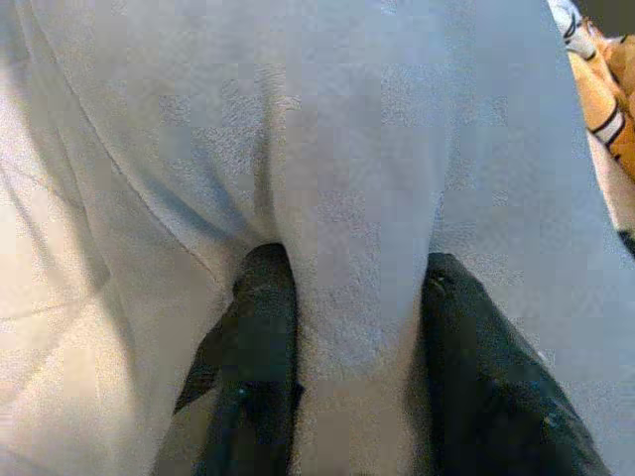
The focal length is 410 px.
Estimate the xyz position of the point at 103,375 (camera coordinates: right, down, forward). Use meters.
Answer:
(-0.077, 0.048, 0.144)

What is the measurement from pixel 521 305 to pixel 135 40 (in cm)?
10.4

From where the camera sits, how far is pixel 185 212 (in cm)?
9.1

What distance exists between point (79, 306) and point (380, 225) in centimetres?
13.3

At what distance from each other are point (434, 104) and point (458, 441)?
62 mm

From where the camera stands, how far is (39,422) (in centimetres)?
13.2

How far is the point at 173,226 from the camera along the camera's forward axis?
0.094 metres

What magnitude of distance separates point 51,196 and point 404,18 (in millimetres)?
157

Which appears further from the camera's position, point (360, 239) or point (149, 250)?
point (149, 250)

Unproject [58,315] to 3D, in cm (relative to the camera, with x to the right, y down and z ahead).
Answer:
(-9.7, 2.8, 14.9)

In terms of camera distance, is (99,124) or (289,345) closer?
(289,345)

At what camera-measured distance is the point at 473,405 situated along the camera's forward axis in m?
0.063

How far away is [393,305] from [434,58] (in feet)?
0.173

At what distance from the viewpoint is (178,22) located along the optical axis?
3.05 inches

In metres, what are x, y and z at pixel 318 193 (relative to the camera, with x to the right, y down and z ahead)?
(0.000, -0.008, 0.072)

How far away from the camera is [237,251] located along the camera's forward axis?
0.300 feet

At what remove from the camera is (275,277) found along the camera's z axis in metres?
0.075

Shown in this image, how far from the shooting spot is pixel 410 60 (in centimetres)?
7.9

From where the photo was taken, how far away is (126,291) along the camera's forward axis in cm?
12.0

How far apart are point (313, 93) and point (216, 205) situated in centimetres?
3.1

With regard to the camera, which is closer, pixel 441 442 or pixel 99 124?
pixel 441 442
